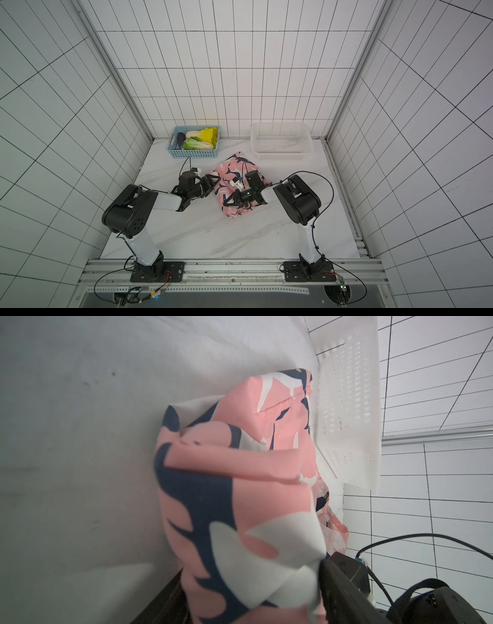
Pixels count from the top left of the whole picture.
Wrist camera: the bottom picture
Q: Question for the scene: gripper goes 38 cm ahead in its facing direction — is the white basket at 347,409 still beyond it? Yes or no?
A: No.
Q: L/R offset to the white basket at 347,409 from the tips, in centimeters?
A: 16.7 cm to the right.
